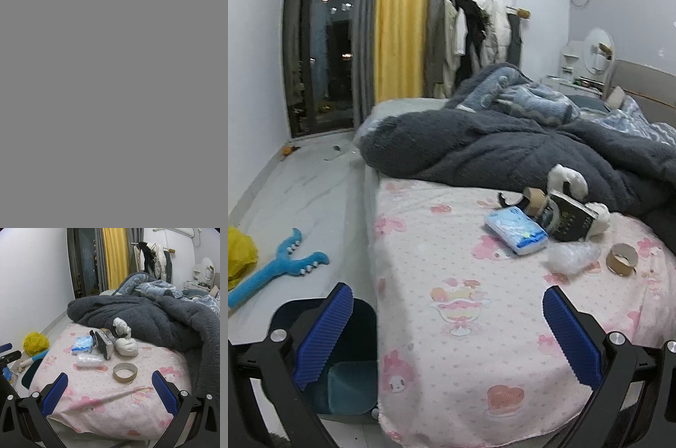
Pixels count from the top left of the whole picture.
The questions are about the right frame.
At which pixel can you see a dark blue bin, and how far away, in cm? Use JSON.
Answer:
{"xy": [347, 358], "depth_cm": 52.0}

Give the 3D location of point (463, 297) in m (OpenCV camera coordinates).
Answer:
(0.011, 0.073, 0.228)

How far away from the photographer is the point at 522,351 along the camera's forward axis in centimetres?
18.2

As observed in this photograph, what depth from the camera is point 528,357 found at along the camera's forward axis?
17.7 cm

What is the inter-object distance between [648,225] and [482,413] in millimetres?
454

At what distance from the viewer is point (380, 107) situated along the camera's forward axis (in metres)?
1.058

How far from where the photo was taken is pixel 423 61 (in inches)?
65.53

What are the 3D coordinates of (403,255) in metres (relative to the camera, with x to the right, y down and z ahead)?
(-0.058, 0.038, 0.281)

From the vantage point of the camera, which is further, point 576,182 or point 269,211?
point 269,211

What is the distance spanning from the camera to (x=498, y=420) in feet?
0.473

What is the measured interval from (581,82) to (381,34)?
192.9cm

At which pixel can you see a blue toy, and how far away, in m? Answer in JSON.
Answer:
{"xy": [270, 273], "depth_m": 0.690}

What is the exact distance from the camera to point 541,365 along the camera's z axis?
169 mm

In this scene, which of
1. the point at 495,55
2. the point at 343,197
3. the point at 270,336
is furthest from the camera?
the point at 495,55

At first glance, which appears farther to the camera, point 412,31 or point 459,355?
point 412,31

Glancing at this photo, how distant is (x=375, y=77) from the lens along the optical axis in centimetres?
161.0

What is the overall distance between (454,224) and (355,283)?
59.0cm

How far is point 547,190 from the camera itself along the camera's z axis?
36.3 centimetres

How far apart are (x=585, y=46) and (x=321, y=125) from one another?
2.913m
